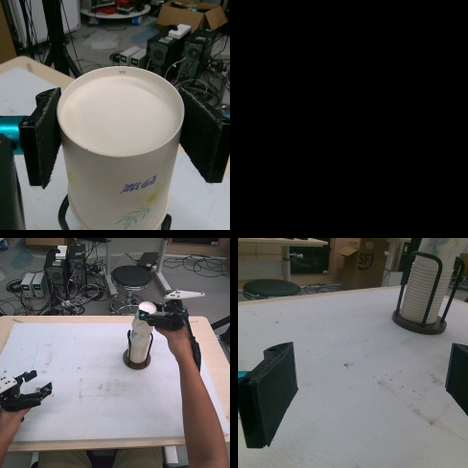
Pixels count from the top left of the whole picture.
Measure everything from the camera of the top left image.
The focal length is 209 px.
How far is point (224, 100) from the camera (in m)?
1.401
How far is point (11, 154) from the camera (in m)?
0.066
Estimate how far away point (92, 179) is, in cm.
9.0
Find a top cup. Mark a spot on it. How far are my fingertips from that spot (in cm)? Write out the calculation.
Where the fingertips would meet: pixel (118, 126), depth ≈ 11.2 cm
Top cup: pixel (122, 158), depth ≈ 7.8 cm
Ahead = object depth − fingertip depth = 7.8 − 11.2 = -3.4 cm
Right of the fingertips ≈ -0.1 cm
Down from the fingertips ≈ 1.0 cm
Distance = √(ahead² + right² + down²) = √((-3.4)² + (-0.1)² + 1.0²) = 3.5 cm
